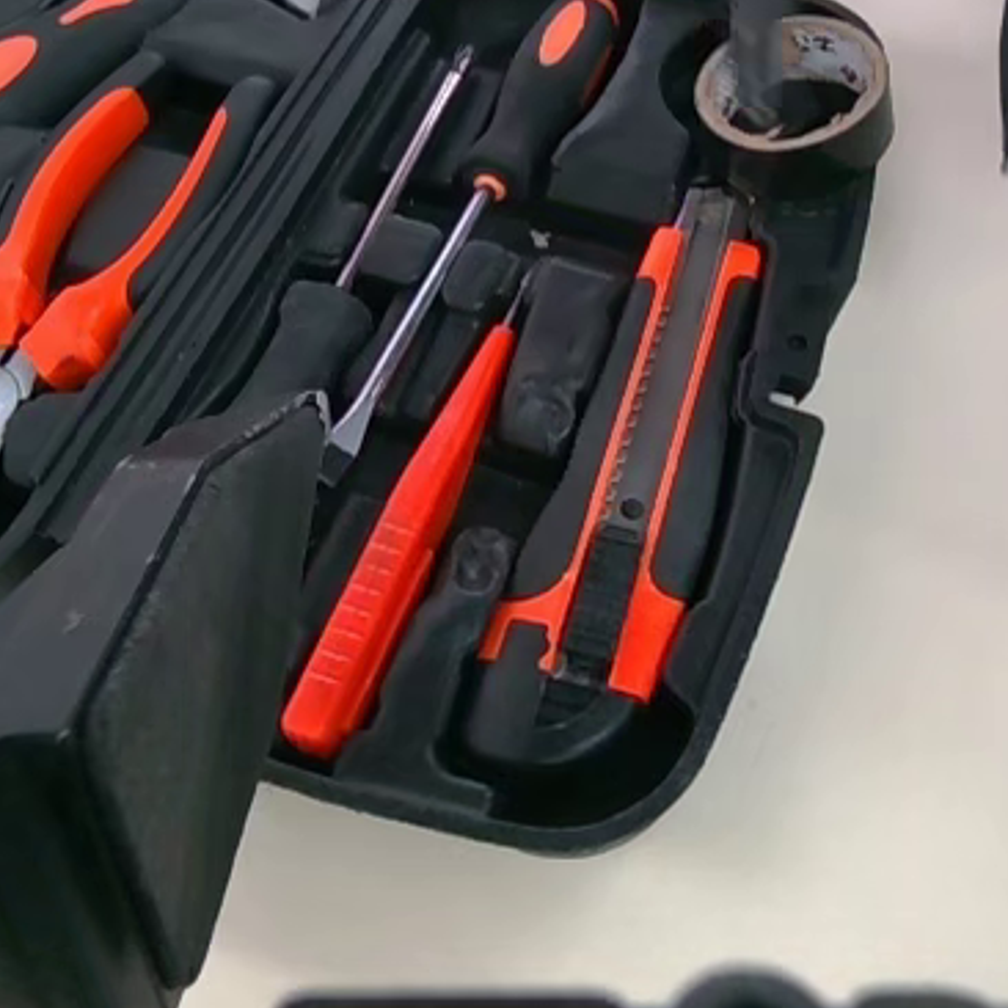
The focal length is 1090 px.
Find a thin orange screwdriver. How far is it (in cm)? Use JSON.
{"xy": [406, 530], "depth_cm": 22.5}
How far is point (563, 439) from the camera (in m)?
0.25
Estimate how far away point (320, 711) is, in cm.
20.6
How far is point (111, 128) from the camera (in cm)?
28.9
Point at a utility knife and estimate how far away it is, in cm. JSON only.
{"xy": [648, 433], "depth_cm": 24.2}
